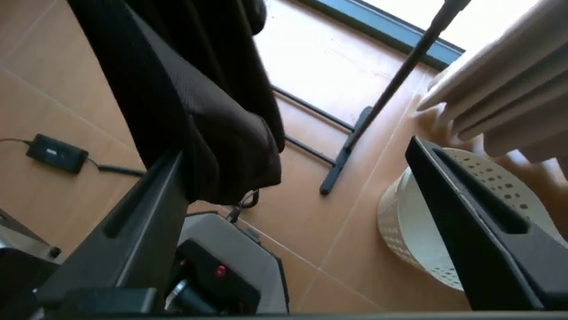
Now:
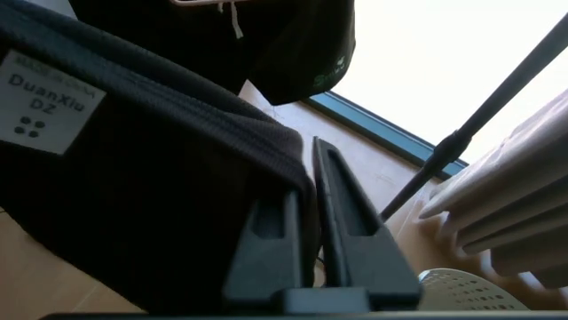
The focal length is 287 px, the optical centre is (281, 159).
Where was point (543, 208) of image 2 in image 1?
[542, 79]
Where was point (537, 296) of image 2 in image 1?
[522, 171]
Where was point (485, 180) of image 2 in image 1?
[487, 57]
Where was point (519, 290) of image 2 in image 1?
[507, 168]
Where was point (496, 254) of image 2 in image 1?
[489, 137]
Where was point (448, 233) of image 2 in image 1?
[444, 122]
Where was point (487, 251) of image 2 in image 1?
[481, 135]
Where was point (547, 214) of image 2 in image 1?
[544, 85]
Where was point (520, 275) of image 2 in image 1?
[509, 153]
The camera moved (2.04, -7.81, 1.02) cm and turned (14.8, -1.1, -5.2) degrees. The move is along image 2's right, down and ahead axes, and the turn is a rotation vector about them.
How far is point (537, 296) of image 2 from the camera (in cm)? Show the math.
Same point in image 1: (522, 171)
Lens distortion: small
With the camera's turn undone = (522, 171) rotated by (-14.8, 1.1, 5.2) degrees = (540, 273)
Shift in y = 273 - 296 = -23 px
Pixels from centre = 273 - 159 = 114 px
Depth = (focal length * move down - pixels from centre * move ahead) / shift = (287 * (-7.81) - 114 * 1.02) / (-23) = (-2241.47 - 116.28) / (-23) = -2357.75 / (-23) = 102.5 cm
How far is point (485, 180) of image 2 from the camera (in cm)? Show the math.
Same point in image 1: (487, 57)
Lens distortion: small
With the camera's turn undone = (487, 57) rotated by (-14.8, 1.1, 5.2) degrees = (490, 152)
Shift in y = 152 - 180 = -28 px
Pixels from centre = 152 - 159 = -7 px
Depth = (focal length * move down - pixels from centre * move ahead) / shift = (287 * (-7.81) - (-7) * 1.02) / (-28) = (-2241.47 - (-7.14)) / (-28) = -2234.33 / (-28) = 79.8 cm
